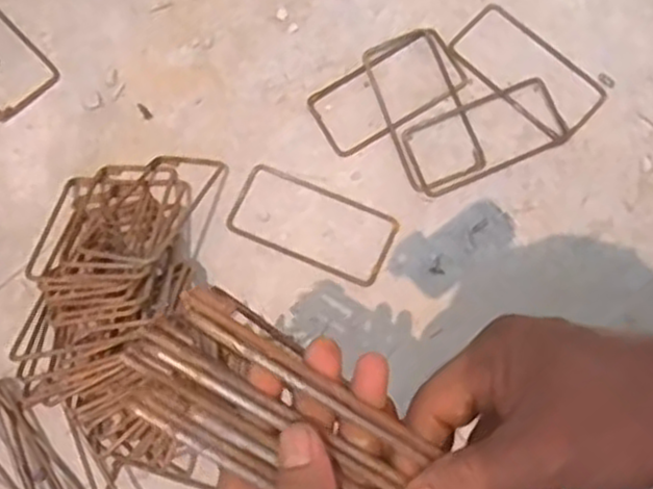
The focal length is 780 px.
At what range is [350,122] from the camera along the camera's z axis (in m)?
0.778

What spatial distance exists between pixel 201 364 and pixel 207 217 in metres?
0.465

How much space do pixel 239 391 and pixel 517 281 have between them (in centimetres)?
48.2

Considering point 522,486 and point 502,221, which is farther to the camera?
point 502,221

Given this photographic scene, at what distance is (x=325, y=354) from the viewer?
1.061 ft

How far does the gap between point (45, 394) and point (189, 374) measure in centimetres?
36.7

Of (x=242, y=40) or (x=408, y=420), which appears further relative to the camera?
(x=242, y=40)

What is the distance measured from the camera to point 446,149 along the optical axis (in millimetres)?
774

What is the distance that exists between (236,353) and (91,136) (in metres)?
0.536

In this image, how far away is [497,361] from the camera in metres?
0.302

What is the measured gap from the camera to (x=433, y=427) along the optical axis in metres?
0.317

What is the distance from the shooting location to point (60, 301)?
65.0cm

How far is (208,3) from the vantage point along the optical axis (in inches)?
32.04

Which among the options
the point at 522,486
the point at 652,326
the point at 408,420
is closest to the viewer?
the point at 522,486

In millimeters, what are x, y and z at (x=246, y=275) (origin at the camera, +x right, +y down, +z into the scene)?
(-76, 29, 753)

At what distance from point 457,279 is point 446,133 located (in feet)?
0.491

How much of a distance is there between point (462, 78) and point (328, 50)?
5.52 inches

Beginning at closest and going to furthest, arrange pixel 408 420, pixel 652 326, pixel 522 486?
pixel 522 486 → pixel 408 420 → pixel 652 326

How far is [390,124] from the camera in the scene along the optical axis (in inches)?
30.30

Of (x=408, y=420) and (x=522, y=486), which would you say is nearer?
(x=522, y=486)

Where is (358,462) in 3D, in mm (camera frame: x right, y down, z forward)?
(13, 87, 313)

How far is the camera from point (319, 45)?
2.619 ft

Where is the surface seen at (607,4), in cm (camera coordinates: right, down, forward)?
(29.3, -25.0, 79.3)
